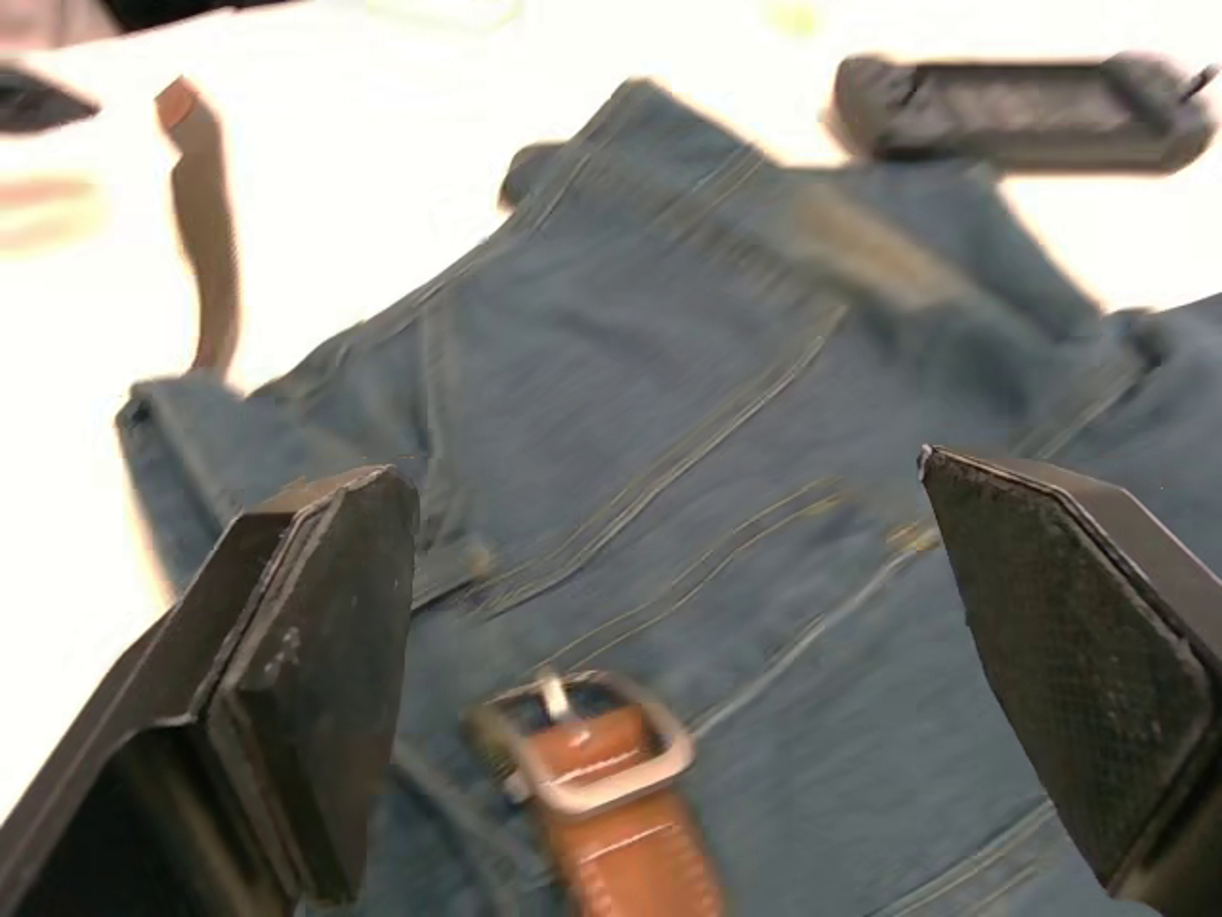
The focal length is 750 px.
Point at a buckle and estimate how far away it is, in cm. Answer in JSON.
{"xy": [489, 721], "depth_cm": 18.7}
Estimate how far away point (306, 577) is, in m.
0.065
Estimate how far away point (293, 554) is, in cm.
6.7
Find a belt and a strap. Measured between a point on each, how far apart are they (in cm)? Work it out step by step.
Belt: at (596, 774), depth ≈ 17.6 cm
Strap: at (631, 858), depth ≈ 16.3 cm
Offset across the image ≈ 1.5 cm
Depth offset = 17.6 - 16.3 = 1.3 cm
Straight-line distance = √(offset across the image² + depth offset²) = √(1.5² + 1.3²) = 2.0 cm
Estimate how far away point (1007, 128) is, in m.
0.374
